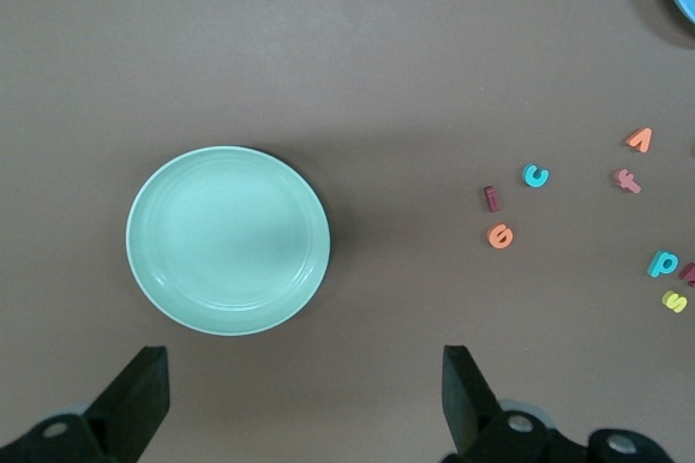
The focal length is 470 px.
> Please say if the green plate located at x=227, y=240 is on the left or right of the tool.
Left, no doubt.
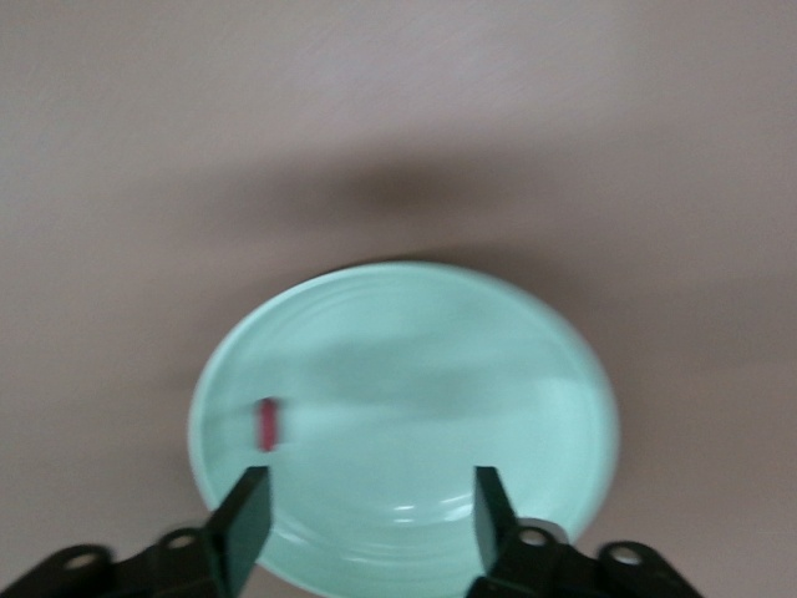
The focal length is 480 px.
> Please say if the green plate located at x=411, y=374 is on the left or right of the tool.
Right, no doubt.
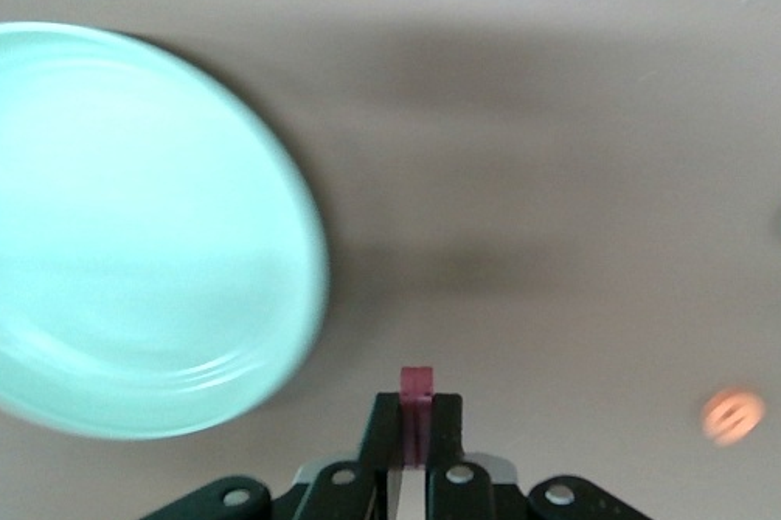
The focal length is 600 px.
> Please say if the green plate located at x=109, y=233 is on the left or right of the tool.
Left, no doubt.
